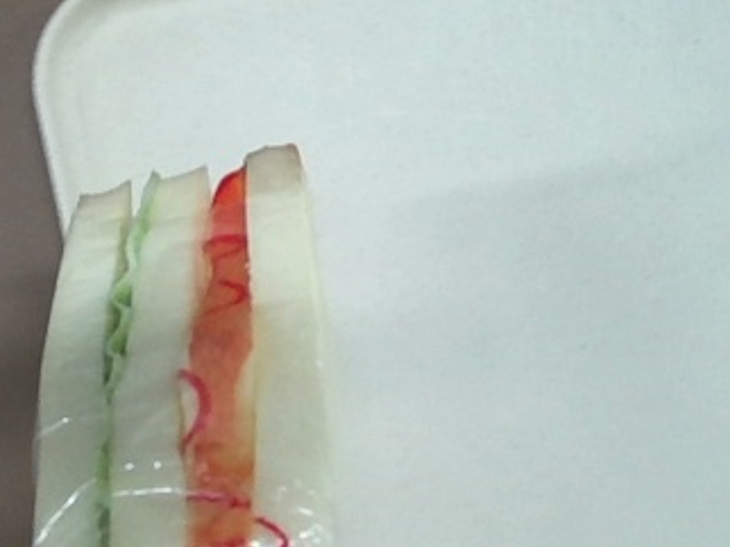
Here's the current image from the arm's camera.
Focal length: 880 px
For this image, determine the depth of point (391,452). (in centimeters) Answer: The camera is separated from point (391,452) by 30.7cm.
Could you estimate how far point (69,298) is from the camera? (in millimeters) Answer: In this image, the depth of point (69,298) is roughly 145mm.
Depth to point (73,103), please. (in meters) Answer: The depth of point (73,103) is 0.288m.
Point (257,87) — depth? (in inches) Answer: In this image, the depth of point (257,87) is roughly 11.6in.
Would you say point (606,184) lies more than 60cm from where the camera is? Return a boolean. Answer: false
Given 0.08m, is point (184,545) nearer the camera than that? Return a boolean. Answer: false
